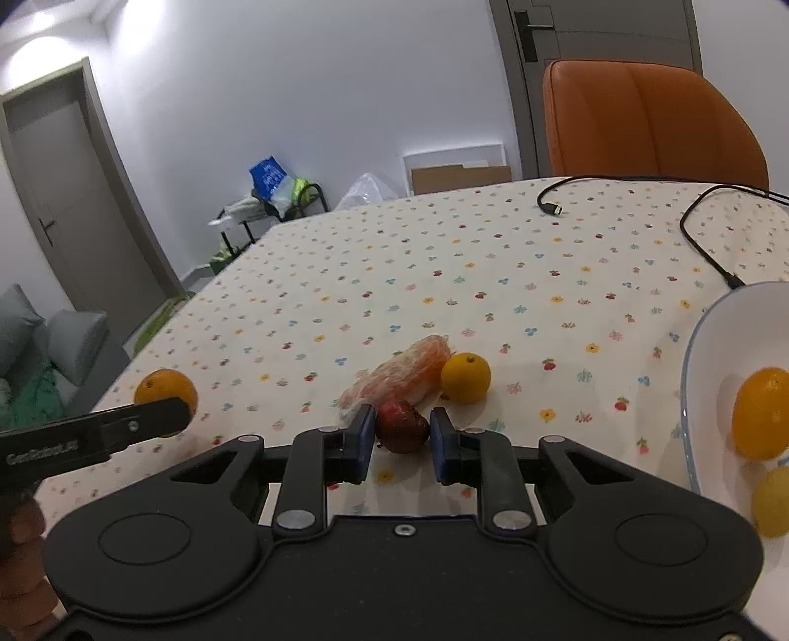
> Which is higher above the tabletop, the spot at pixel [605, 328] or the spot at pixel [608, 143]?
The spot at pixel [608, 143].
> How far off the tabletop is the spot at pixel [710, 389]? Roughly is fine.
Roughly 3 centimetres.
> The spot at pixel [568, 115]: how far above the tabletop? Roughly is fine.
Roughly 7 centimetres.
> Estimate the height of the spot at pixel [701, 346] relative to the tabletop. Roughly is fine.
Roughly 4 centimetres.
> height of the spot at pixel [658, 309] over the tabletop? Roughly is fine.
Roughly 0 centimetres.
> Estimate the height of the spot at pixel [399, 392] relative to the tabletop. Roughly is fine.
Roughly 2 centimetres.
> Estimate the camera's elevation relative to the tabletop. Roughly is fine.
Roughly 14 centimetres.
